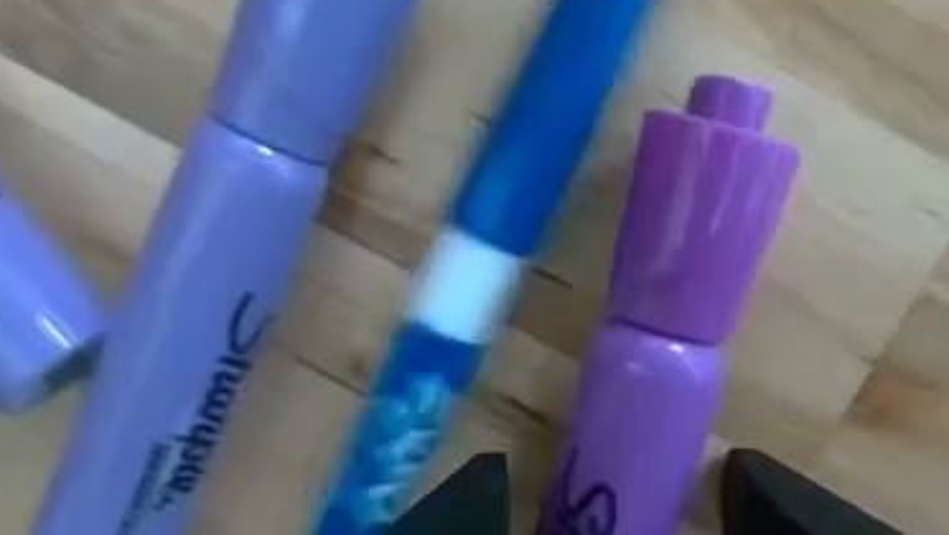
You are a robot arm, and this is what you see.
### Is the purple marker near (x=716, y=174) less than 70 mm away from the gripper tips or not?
yes

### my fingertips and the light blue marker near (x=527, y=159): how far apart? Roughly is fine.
44 mm

